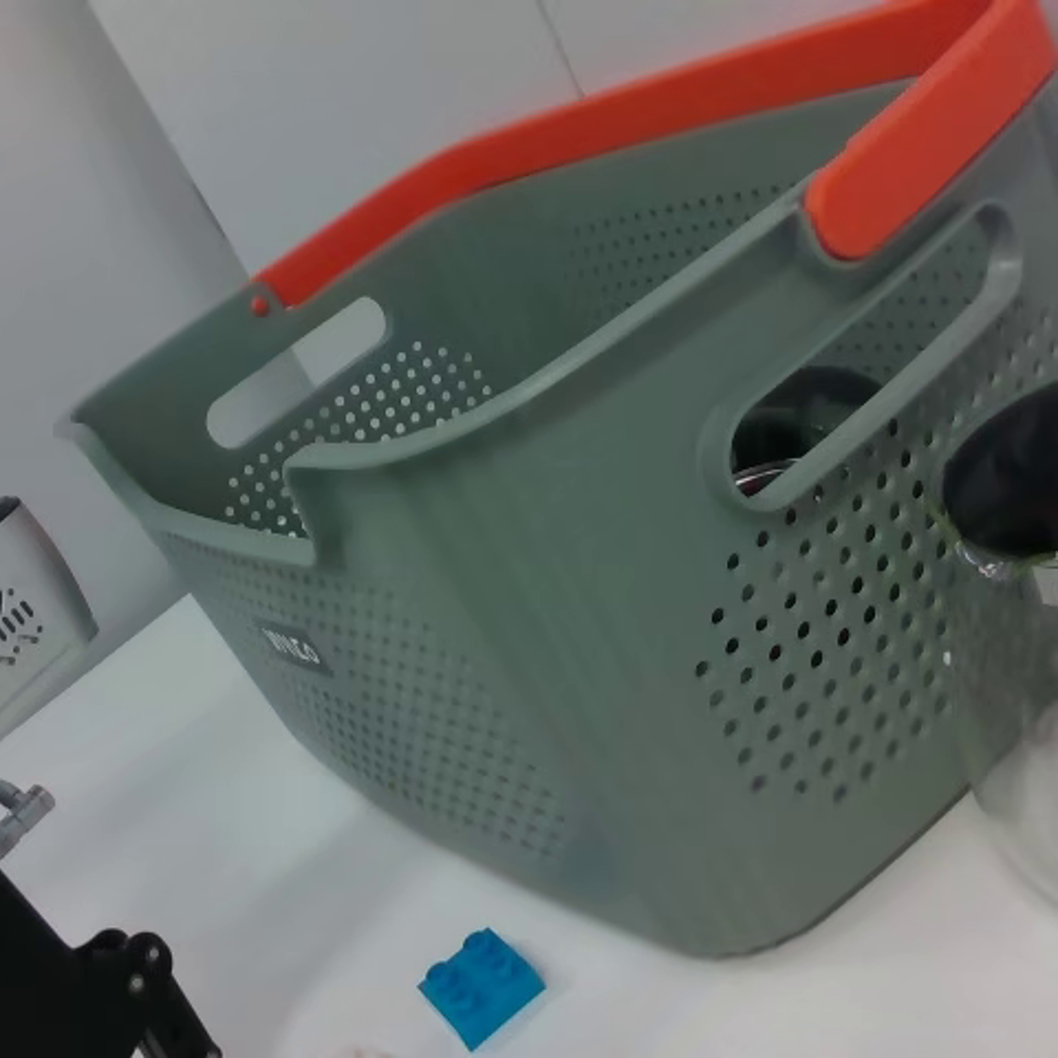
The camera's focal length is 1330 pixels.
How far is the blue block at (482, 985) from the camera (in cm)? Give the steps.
Physical size ≈ 3.3 cm
Edge pixels: (443, 1018), (523, 952)
Size in the image = √((523 - 443)² + (1018 - 952)²) = 104 px
Depth = focal length · physical size / size in the image = 1330 · 3.3 / 104 = 42.2 cm
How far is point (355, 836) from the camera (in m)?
0.55
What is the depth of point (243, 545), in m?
0.44
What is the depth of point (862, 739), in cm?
38.6
